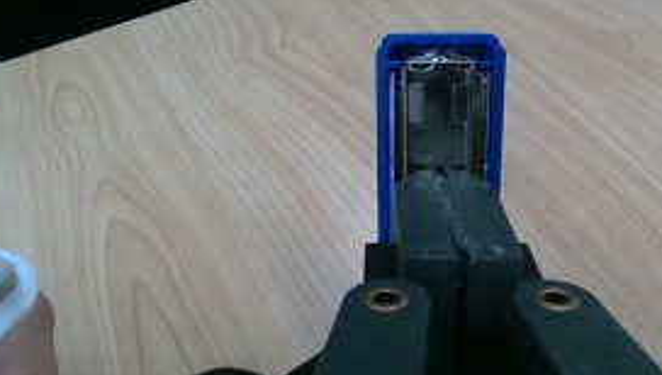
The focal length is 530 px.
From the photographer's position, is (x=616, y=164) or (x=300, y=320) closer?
(x=300, y=320)

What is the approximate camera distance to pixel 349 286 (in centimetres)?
20.3

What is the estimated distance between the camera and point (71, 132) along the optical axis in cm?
29.3

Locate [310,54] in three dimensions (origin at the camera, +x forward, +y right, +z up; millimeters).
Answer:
(313, -11, 77)

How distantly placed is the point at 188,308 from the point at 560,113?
0.191 meters

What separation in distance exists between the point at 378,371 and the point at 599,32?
0.298 meters

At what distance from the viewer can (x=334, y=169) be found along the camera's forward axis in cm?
24.6

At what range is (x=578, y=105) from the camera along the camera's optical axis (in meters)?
0.252

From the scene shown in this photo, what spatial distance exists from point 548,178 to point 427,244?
16.3 cm

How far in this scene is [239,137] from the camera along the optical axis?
27.1cm

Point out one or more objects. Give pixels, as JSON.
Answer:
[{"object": "raised blue lid", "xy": [441, 42]}]

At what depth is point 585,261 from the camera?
19.3 centimetres

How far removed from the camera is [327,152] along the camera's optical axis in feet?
0.839

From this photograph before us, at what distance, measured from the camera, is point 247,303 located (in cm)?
20.6

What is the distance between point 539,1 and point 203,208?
23.9cm

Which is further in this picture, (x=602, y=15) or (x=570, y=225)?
(x=602, y=15)

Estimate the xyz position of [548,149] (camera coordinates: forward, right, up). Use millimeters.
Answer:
(235, 101, 18)
